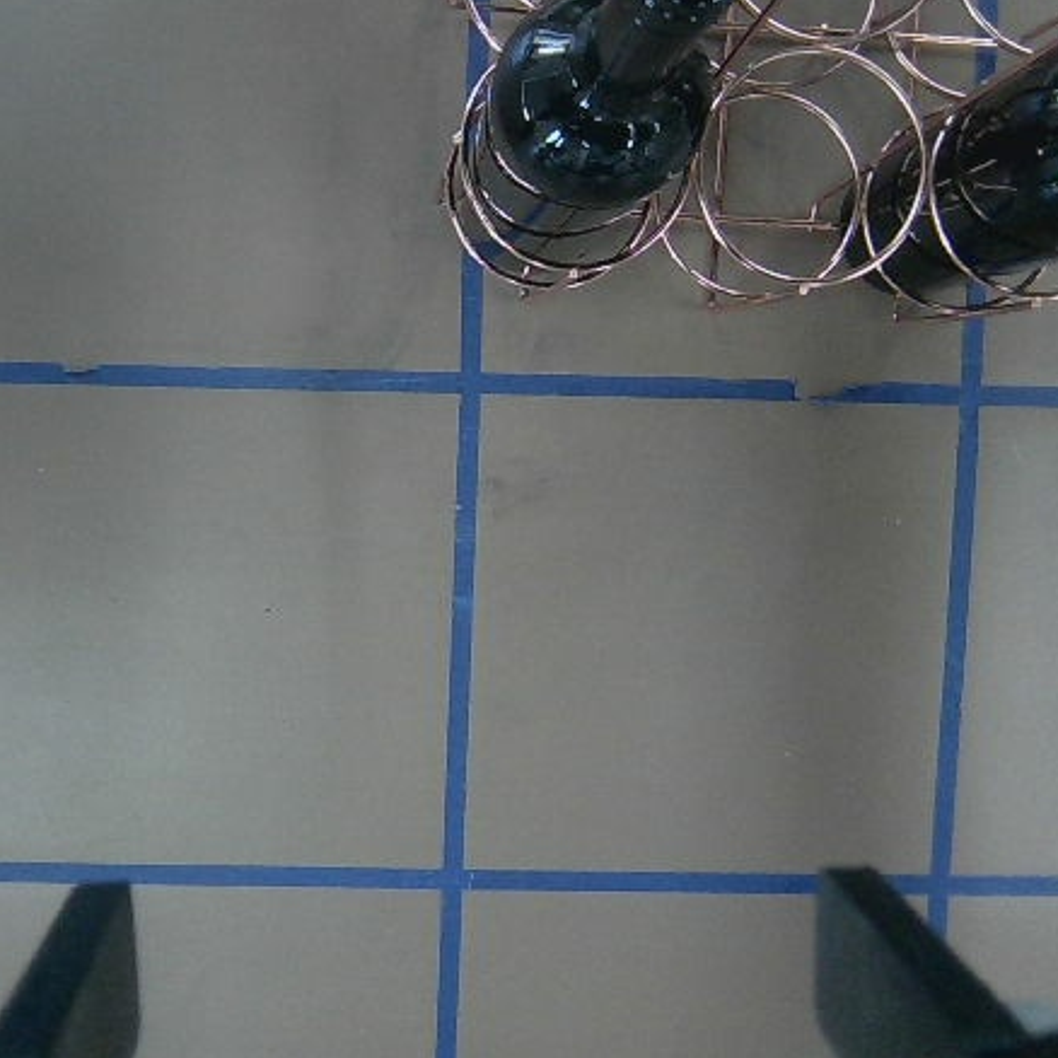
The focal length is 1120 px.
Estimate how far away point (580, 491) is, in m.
0.532
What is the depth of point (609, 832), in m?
0.544
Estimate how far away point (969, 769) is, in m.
0.545
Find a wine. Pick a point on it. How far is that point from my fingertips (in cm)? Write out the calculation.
Where the fingertips would meet: pixel (469, 899), depth: about 16.0 cm
Wine: pixel (590, 119), depth: about 34.4 cm
Ahead = object depth - fingertip depth = 34.4 - 16.0 = 18.4 cm
Right of the fingertips: about 5.0 cm
Down from the fingertips: about -17.1 cm
Total distance = sqrt(ahead^2 + right^2 + down^2) = sqrt(18.4^2 + 5.0^2 + (-17.1)^2) = 25.6 cm
